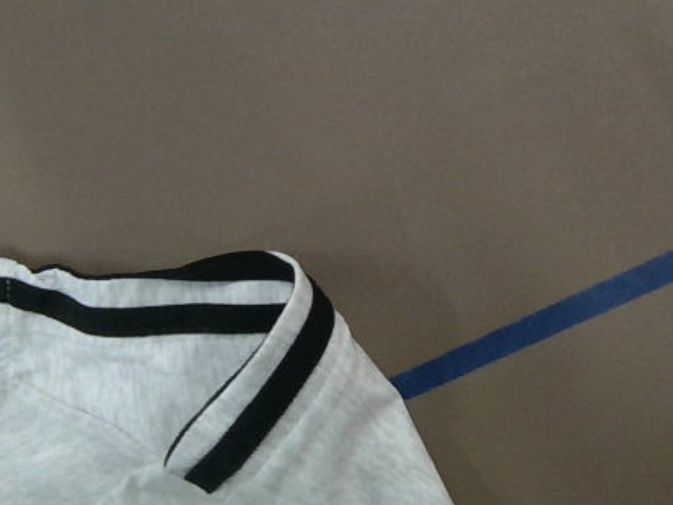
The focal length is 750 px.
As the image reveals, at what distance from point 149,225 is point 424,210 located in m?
0.10

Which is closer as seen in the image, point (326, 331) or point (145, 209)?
point (326, 331)

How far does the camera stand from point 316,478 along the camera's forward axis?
272 millimetres

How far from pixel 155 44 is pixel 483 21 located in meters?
0.12

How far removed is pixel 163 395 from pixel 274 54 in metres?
0.13

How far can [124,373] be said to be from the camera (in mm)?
294

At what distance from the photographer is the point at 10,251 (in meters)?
0.30

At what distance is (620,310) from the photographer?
0.824 ft

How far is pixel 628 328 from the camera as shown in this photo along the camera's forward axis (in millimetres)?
251

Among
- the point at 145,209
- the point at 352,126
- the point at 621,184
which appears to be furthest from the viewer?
the point at 145,209

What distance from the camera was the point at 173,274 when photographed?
28.4 cm

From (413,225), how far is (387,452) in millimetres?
80

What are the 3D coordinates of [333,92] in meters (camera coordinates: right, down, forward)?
(-0.001, -0.057, 0.268)

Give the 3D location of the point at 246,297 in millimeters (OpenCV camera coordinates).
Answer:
(-32, 16, 275)

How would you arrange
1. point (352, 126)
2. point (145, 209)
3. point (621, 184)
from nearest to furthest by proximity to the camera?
point (621, 184) < point (352, 126) < point (145, 209)

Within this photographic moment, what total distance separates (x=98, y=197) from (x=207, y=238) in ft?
0.15

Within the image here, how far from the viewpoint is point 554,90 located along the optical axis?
0.25 metres

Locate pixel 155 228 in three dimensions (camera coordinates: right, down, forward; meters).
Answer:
(-0.068, -0.009, 0.288)

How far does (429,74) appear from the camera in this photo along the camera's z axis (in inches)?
10.22

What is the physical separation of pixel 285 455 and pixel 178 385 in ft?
0.16

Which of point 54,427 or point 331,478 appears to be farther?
point 54,427

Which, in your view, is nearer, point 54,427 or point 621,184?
point 621,184

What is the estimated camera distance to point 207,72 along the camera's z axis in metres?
0.28
